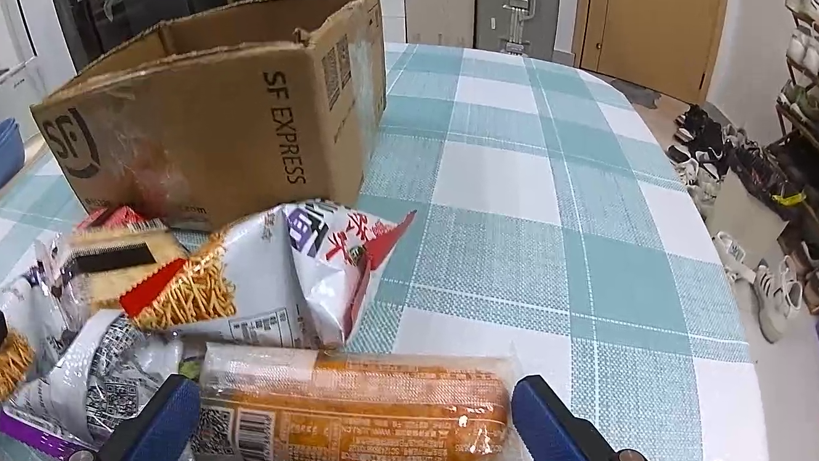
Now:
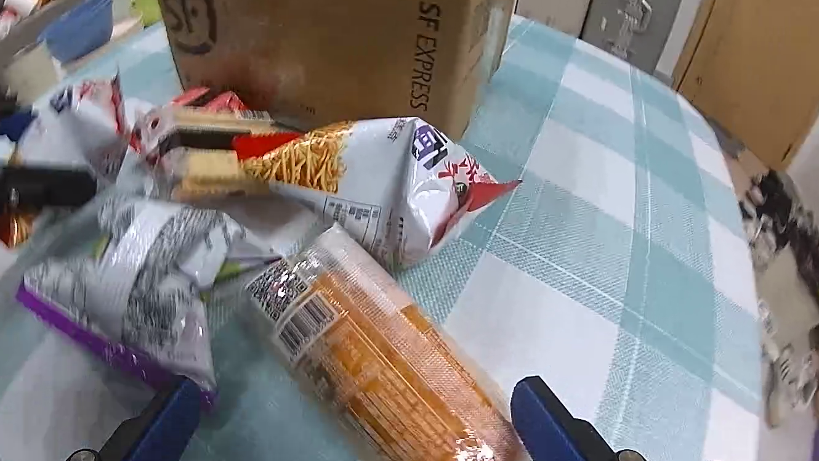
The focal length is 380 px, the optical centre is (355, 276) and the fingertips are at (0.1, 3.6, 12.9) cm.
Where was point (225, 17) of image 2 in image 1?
[100, 136]
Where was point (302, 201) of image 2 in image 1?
[208, 334]
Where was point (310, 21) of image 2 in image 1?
[173, 123]
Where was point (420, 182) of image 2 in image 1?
[310, 274]
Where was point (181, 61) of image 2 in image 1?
[77, 185]
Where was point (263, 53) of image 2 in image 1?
[143, 164]
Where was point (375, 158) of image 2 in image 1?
[259, 264]
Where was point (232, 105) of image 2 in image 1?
[127, 219]
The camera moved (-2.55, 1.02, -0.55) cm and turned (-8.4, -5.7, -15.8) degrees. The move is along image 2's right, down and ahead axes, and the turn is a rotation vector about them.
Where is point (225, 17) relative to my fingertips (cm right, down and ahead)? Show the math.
Match in image 1: (100, 136)
Lens distortion: too large to triangulate
Estimated depth ~ 18.2 cm
Right of the camera ~ -7.9 cm
Down from the camera ~ -15.8 cm
Offset = (right, down, depth) - fingertips = (-7.9, -15.8, 18.2) - (0.1, 3.6, 12.9) = (-8.0, -19.4, 5.3) cm
Between the fingers? no
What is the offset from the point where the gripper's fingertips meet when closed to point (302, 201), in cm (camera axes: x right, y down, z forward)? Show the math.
Match in image 1: (208, 334)
Lens distortion: too large to triangulate
Estimated depth ~ 14.6 cm
Right of the camera = (x - centre x) * depth / focal length = (302 - 355) * 14.6 / 380 = -2.0 cm
Down from the camera = (y - centre y) * depth / focal length = (201 - 276) * 14.6 / 380 = -2.9 cm
Offset = (right, down, depth) - fingertips = (-2.0, -2.9, 14.6) - (0.1, 3.6, 12.9) = (-2.1, -6.5, 1.7) cm
Between the fingers? no
